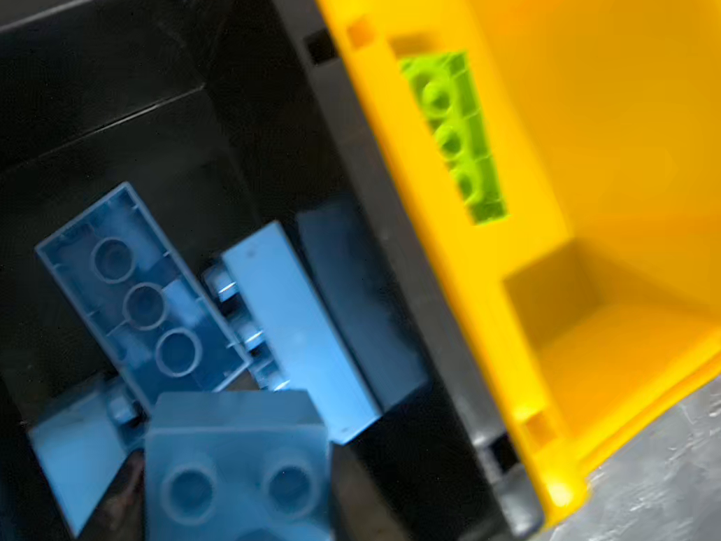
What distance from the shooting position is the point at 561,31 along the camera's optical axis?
185 millimetres

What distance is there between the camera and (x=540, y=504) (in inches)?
4.69

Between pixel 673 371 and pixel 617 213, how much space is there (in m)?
0.054

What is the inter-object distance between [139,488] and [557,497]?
0.088 metres

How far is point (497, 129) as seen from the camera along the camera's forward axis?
21.4cm

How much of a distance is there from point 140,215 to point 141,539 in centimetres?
8.0

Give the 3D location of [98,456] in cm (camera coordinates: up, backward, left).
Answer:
(-4.6, -11.7, 6.9)

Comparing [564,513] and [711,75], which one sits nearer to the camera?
[564,513]

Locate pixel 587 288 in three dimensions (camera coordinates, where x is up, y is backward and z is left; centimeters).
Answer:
(-0.5, -23.1, -9.0)

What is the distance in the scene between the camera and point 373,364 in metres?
0.138

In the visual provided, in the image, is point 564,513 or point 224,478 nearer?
point 224,478

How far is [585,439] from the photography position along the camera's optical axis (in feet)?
0.560

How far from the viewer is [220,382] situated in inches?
5.35

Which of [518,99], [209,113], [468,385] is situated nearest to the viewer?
[468,385]

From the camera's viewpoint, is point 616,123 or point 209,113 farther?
point 616,123

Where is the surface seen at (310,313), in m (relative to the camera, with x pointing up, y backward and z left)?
(-0.012, -0.143, 0.016)

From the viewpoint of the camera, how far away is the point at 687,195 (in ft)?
0.605

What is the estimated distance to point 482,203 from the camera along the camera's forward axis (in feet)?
0.640

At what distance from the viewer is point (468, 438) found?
0.368ft

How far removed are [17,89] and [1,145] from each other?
0.032 metres

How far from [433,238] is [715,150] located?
0.112 m

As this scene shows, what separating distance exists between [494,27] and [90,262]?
18.1cm

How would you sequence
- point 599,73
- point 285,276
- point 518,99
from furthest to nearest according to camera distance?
point 518,99 > point 599,73 > point 285,276
